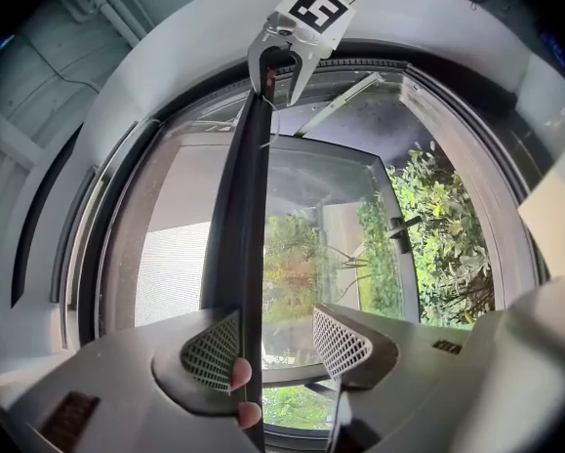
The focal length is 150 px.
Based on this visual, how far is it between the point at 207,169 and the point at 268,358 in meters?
0.521

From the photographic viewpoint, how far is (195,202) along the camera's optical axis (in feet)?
1.188

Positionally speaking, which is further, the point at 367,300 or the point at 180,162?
the point at 180,162

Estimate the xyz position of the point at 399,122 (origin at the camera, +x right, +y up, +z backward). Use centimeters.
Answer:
(47.3, 43.0, -43.8)

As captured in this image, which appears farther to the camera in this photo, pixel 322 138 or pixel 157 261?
pixel 322 138

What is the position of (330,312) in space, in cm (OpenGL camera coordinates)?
(2.7, -4.9, -7.5)

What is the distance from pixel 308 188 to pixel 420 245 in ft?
1.562

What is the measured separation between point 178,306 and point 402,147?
39.44 inches

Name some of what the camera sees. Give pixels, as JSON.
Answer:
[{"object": "bar", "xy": [251, 227]}]

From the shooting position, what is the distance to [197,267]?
300 millimetres

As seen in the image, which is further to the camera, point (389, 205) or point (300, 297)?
point (389, 205)

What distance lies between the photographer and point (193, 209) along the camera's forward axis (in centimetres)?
35.4

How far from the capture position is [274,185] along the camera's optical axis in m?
0.417

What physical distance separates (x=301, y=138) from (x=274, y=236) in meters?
0.351

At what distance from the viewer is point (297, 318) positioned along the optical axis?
289mm

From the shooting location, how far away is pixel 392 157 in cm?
60.1

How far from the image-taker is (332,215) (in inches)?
16.36

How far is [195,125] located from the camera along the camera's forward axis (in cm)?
39.9
